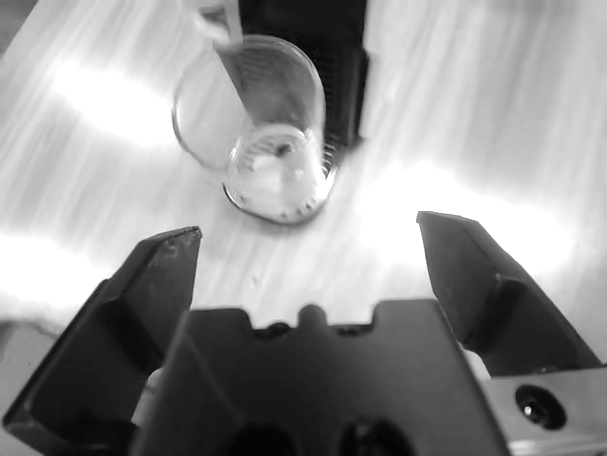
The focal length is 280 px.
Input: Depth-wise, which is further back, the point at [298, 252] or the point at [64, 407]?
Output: The point at [298, 252]
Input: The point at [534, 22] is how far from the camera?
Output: 24.0 cm
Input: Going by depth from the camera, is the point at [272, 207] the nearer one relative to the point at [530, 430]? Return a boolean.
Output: False
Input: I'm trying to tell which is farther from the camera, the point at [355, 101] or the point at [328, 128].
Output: The point at [328, 128]
